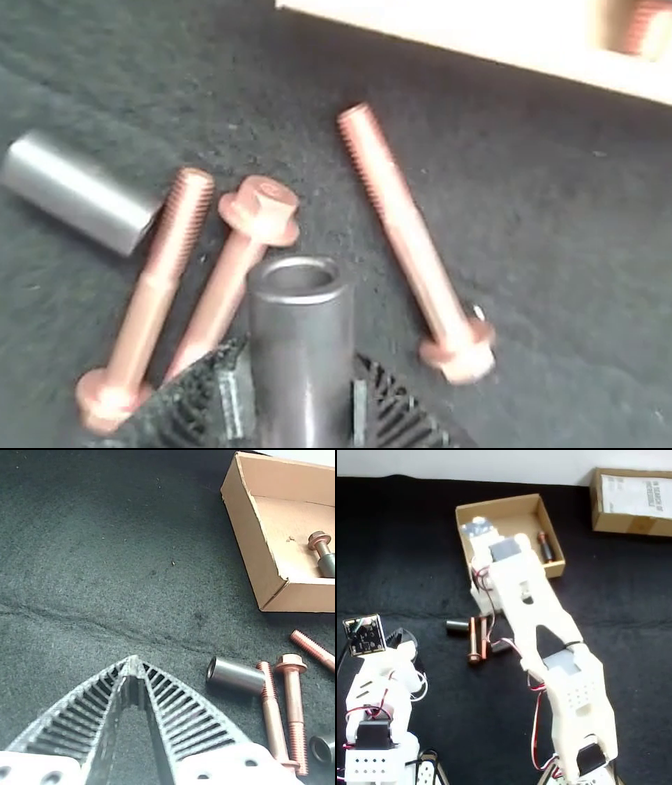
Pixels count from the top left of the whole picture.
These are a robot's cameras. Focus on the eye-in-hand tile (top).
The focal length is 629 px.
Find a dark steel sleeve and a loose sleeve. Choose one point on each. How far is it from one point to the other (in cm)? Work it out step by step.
Dark steel sleeve: pixel (297, 358), depth ≈ 11.8 cm
Loose sleeve: pixel (75, 190), depth ≈ 15.3 cm
Difference across the image ≈ 6.5 cm
Depth difference = 15.3 - 11.8 = 3.5 cm
Distance = √(difference across the image² + depth difference²) = √(6.5² + 3.5²) = 7.4 cm
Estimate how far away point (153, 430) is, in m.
0.102
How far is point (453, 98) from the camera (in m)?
0.159
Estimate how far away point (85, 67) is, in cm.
15.8
